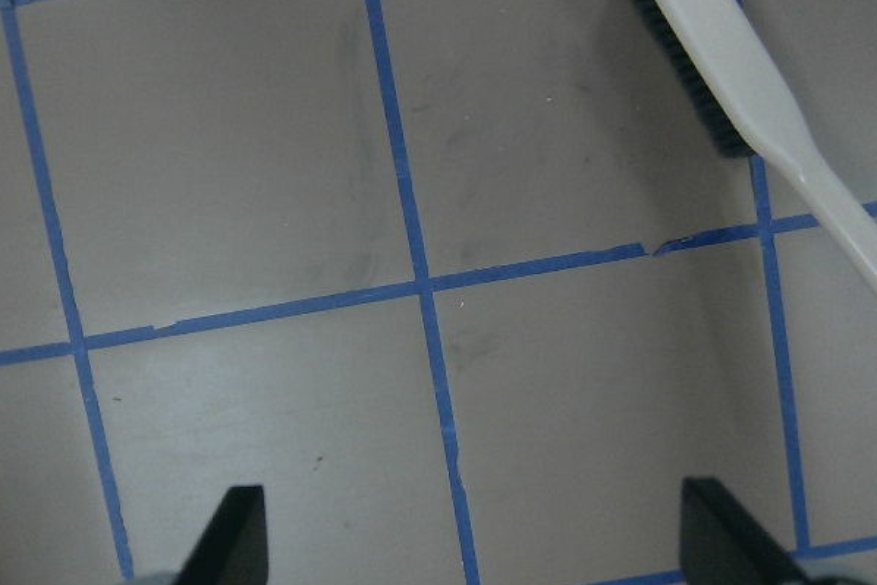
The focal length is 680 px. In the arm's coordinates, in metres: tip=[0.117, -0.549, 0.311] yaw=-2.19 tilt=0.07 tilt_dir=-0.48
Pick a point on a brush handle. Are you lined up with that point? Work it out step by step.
Brush handle: pixel (832, 203)
Where the gripper would land: (443, 322)
Error right in the image ≈ 0.227 m
Error up in the image ≈ 0.076 m
Image right, in the arm's axes = (cos(yaw), sin(yaw)) = (cos(-2.19), sin(-2.19)) = (-0.580, -0.814)
Image up, in the arm's axes = (-sin(yaw), cos(yaw)) = (0.814, -0.580)
Move = error right × image right + error up × image up = 0.227 × (-0.580, -0.814) + 0.076 × (0.814, -0.580) = (-0.070, -0.229) m
New position = tip + move = (0.117, -0.549) + (-0.070, -0.229) = (0.047, -0.778) m
Length of the move = √((-0.070)² + (-0.229)²) = 0.239 m
Lined up (within 0.02 m)? 0.239 ≥ 0.02, so no
